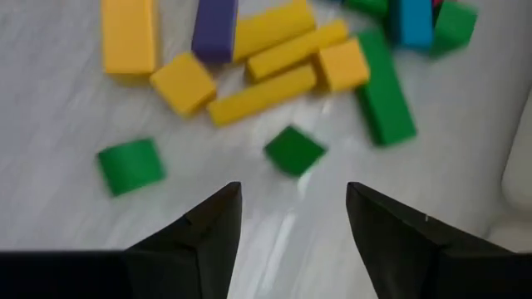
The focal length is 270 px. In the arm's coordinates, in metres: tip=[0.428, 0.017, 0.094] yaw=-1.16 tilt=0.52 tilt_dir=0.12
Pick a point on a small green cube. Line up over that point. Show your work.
Small green cube: at (293, 149)
Where the gripper would land: (261, 191)
Offset right in the image ≈ 0.020 m
Offset up in the image ≈ 0.029 m
Image right, in the arm's axes = (cos(yaw), sin(yaw)) = (cos(-1.16), sin(-1.16)) = (0.399, -0.917)
Image up, in the arm's axes = (-sin(yaw), cos(yaw)) = (0.917, 0.399)
Move = offset right * image right + offset up * image up = 0.020 * (0.399, -0.917) + 0.029 * (0.917, 0.399) = (0.035, -0.007) m
Target = tip + move = (0.428, 0.017) + (0.035, -0.007) = (0.463, 0.010) m
Distance to move = sqrt(0.035^2 + (-0.007)^2) = 0.036 m
Lined up to begin with (within 0.02 m)? 0.036 >= 0.02, so no
